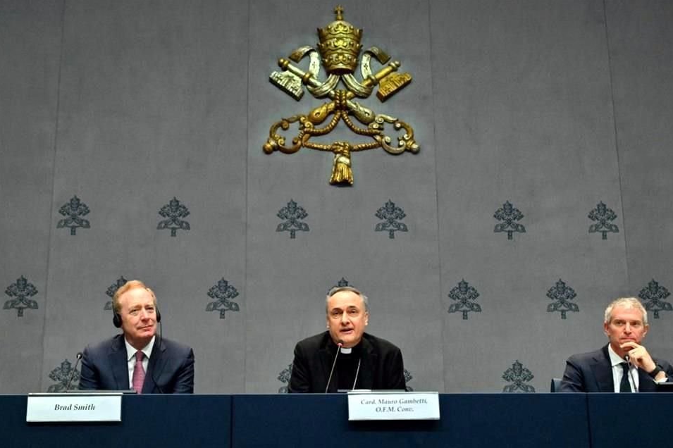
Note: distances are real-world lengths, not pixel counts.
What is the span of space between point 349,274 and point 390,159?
869 mm

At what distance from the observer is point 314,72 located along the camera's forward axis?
419 inches

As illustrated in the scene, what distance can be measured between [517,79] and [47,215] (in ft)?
10.8

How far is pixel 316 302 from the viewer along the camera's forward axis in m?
10.0

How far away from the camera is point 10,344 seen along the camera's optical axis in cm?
967

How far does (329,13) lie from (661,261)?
2780 mm

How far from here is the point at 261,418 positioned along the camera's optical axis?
204 inches

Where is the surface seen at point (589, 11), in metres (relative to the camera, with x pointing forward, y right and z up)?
(11.02, 1.75, 1.47)

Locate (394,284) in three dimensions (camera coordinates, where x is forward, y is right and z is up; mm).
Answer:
(10101, 367, -382)

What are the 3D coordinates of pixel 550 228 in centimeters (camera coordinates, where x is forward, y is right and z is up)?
(1038, 140, -3)

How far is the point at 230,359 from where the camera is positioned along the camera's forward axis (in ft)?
32.2

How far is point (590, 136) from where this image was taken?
10648 millimetres

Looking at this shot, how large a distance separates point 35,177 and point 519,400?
5575 mm

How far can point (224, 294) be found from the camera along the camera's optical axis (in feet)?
32.7

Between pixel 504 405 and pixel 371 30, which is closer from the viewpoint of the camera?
pixel 504 405

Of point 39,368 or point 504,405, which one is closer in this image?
point 504,405

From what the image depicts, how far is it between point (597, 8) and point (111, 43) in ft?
11.0

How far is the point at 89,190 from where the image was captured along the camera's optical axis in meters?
10.1

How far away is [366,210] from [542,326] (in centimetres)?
135

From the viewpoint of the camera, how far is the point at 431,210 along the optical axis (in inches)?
408

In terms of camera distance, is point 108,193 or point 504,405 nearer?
point 504,405
